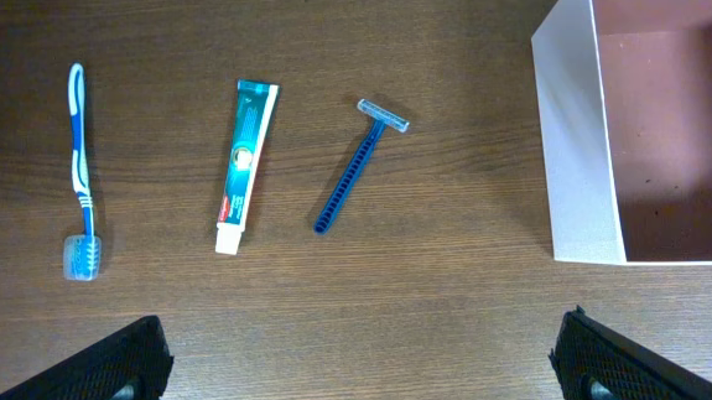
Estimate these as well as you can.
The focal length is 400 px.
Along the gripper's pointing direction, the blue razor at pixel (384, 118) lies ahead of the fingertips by 24.9 cm.
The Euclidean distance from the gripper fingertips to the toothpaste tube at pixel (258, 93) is 28.7 cm.
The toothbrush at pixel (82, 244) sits 32.0 cm from the gripper's fingertips.
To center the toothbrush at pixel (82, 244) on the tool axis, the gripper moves 22.7 cm left and 10.6 cm down.
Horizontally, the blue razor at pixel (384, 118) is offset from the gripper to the right.
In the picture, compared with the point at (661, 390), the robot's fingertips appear higher.
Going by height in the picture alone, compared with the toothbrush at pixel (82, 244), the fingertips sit lower.
